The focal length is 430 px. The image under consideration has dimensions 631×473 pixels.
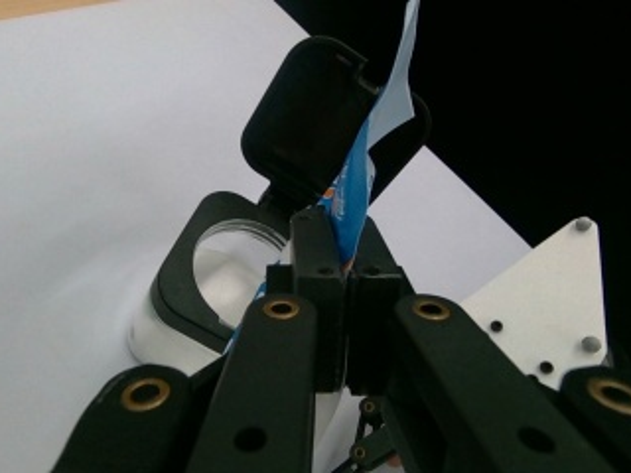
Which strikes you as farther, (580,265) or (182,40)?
(182,40)

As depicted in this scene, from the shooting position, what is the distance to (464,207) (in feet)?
1.572

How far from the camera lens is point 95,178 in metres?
0.269

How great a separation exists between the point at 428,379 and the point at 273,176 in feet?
0.552

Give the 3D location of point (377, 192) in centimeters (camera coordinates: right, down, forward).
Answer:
(3.0, -2.2, 21.6)

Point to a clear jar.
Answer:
(213, 270)

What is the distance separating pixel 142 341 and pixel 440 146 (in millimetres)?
655

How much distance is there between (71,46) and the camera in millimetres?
315

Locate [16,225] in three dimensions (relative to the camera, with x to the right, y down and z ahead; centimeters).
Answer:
(-16.8, -0.6, 22.9)

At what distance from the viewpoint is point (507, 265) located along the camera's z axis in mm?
464

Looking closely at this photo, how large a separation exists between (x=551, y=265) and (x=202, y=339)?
0.474ft

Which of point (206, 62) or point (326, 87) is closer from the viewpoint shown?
point (326, 87)

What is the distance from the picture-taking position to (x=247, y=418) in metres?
0.052

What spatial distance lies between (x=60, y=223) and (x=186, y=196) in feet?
0.277

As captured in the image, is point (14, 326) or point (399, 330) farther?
point (14, 326)

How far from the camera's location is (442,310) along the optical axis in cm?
7.6

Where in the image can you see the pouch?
[351,186]

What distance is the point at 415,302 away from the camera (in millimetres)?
78

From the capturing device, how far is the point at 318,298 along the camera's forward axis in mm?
82
